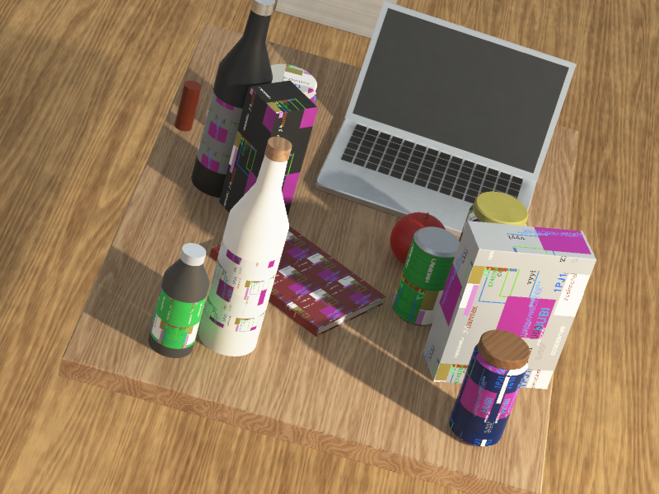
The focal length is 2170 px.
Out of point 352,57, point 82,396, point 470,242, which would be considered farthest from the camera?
point 352,57

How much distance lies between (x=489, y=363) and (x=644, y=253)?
2.02 metres

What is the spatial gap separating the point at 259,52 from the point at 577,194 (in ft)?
6.33

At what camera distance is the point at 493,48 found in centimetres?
327.4

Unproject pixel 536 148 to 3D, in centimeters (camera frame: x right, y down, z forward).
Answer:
(31.1, -14.8, 326.7)

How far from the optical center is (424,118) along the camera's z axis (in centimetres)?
327.7

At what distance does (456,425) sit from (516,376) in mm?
111

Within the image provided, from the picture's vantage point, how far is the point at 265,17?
2912 mm

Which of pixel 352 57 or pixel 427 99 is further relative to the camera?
pixel 352 57

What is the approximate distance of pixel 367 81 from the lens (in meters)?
3.28

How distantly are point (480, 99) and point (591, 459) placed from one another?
981 mm

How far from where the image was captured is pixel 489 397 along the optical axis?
2677mm

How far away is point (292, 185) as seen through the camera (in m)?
3.00

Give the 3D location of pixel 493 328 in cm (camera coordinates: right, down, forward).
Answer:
(20.9, 10.4, 278.0)

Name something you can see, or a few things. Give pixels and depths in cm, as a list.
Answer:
- book (317,286): 290.3 cm
- bottle (231,99): 295.7 cm

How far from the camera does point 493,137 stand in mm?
3271

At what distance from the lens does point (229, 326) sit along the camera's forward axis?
2731mm

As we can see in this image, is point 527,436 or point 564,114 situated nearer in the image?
point 527,436
